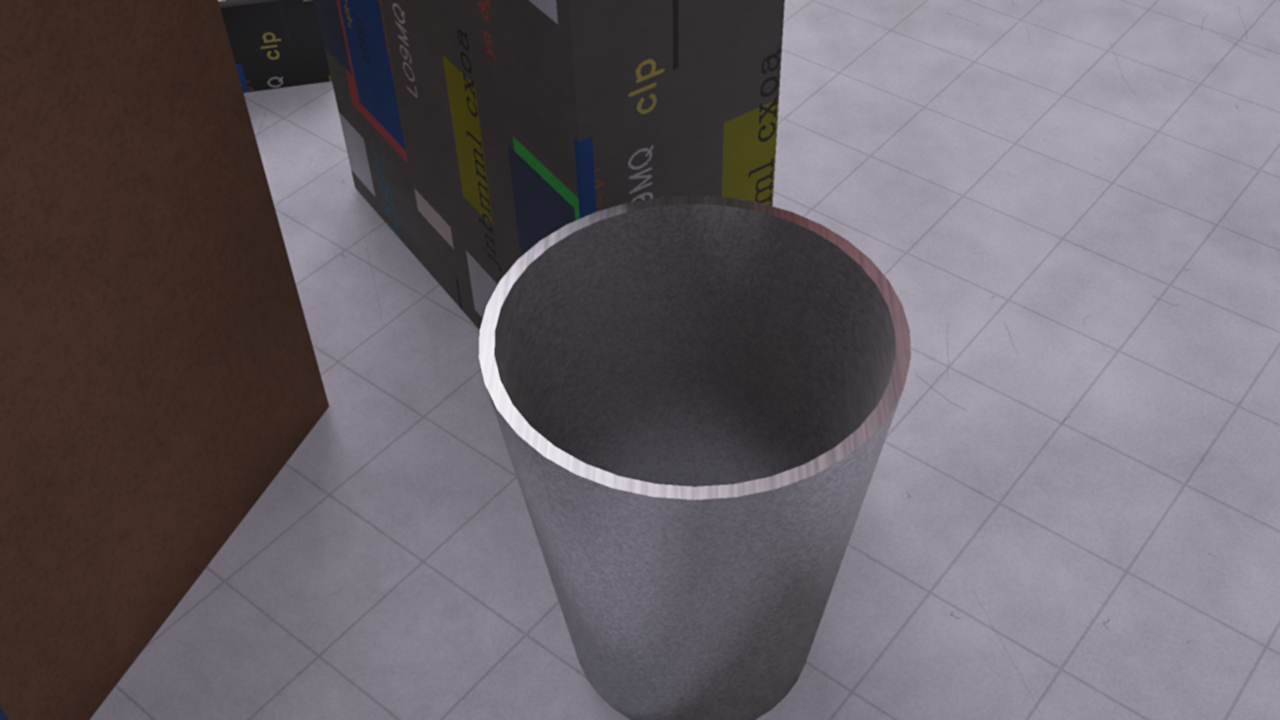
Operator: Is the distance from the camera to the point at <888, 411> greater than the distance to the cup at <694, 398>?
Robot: No.
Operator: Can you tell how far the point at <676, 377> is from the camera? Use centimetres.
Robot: 33.8 cm.
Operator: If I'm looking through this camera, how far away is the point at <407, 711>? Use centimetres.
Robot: Depth: 34.1 cm.
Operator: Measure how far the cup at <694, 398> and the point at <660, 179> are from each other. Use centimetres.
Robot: My estimate is 5.5 cm.
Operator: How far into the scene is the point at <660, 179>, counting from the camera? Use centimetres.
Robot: 33.4 cm, roughly.
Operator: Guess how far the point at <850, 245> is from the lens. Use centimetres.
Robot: About 29.6 cm.
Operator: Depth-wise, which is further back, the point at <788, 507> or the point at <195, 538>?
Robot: The point at <195, 538> is deeper.
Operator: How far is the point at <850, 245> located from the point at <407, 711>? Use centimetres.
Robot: I'd say 15.9 cm.
